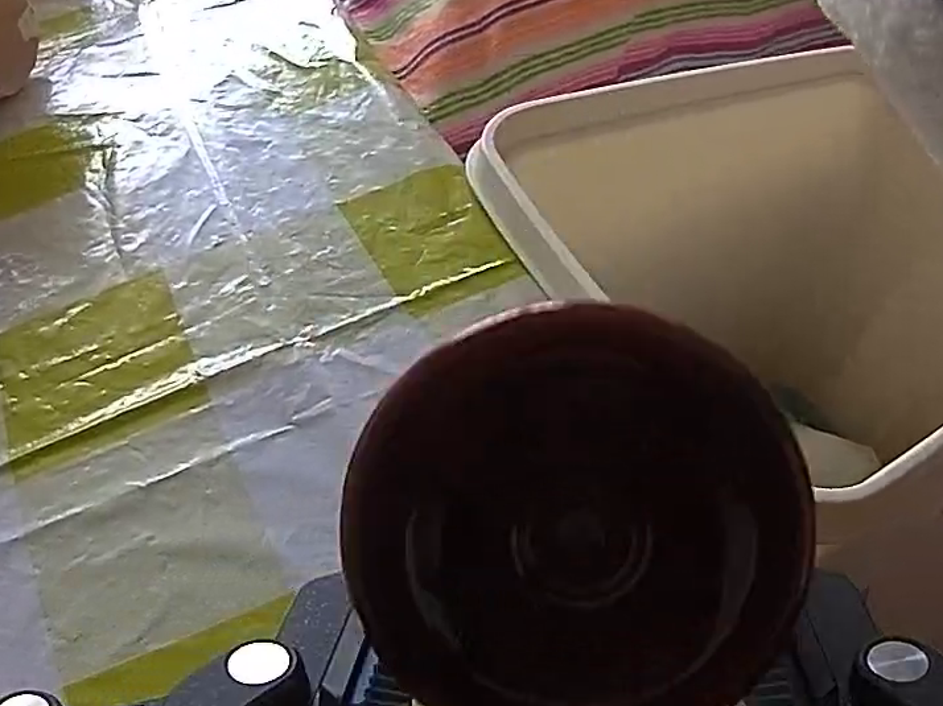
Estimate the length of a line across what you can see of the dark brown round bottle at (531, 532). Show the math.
True size: about 4.8 cm
Edges: (340, 532), (815, 532)
Apparent size = 815 - 340 = 475 px
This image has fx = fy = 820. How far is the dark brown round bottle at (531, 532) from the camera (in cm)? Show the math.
Distance from the camera = focal length * true size / apparent size = 820 * 4.8 / 475 = 8.3 cm
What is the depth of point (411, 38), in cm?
36.9
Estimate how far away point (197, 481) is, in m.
0.17
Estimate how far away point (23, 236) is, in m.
0.22
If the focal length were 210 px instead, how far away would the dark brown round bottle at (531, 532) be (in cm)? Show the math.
Distance from the camera = focal length * true size / apparent size = 210 * 4.8 / 475 = 2.1 cm
